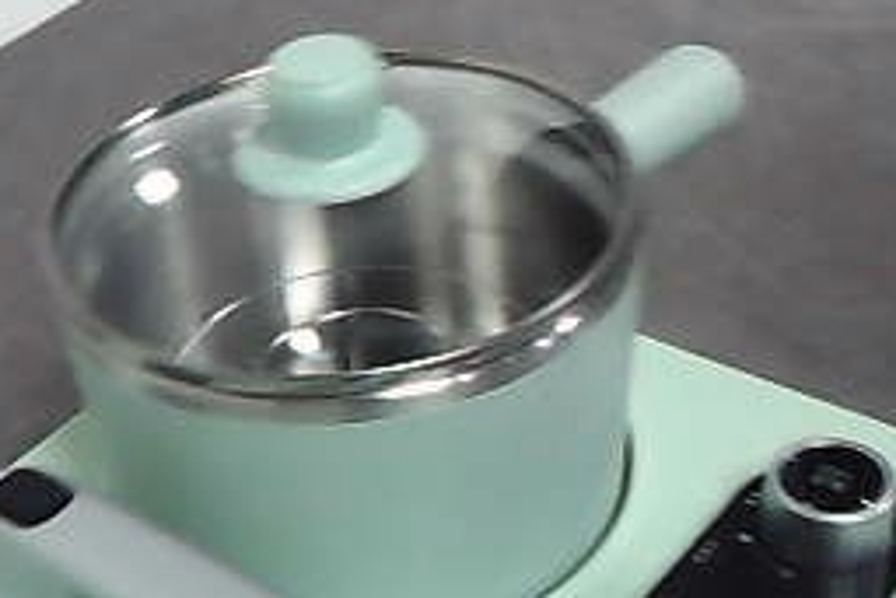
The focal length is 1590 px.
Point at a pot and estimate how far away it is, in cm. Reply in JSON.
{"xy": [306, 417], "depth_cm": 36.7}
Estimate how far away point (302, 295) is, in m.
0.482
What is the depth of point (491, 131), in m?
0.460
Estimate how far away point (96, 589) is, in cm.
36.1
